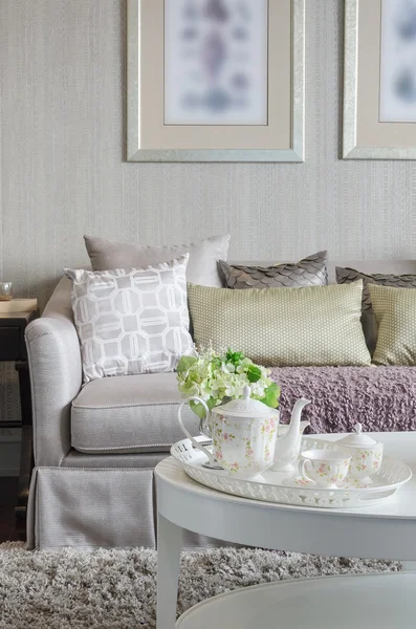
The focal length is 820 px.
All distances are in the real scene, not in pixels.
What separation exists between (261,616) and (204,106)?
8.23 ft

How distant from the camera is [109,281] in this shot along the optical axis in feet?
9.62

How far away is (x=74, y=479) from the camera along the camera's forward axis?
250 cm

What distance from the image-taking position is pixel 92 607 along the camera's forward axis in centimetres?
200

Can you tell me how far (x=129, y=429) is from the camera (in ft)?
8.07

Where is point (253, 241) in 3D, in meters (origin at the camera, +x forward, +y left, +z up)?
(3.66, -0.20, 0.32)

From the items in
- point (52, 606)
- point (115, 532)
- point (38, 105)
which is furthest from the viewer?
point (38, 105)

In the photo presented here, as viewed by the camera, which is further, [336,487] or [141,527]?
[141,527]

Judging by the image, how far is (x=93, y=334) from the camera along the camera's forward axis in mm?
2844

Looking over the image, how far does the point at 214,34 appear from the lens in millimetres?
3580

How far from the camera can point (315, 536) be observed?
1313mm

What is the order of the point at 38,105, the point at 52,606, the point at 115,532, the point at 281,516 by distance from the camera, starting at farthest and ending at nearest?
the point at 38,105 → the point at 115,532 → the point at 52,606 → the point at 281,516

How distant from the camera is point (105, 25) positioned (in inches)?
140

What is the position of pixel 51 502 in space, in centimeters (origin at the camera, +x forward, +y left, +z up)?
(250, 48, -57)

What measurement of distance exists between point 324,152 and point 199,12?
2.67ft

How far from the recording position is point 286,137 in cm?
362

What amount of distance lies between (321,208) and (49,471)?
5.90 ft

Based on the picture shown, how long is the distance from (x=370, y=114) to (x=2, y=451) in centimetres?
220

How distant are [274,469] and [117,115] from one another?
2.36 m

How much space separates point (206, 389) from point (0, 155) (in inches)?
90.8

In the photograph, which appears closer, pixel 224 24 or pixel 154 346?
pixel 154 346

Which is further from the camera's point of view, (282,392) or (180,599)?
(282,392)

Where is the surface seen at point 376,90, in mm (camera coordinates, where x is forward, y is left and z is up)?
(3629, -745, 988)
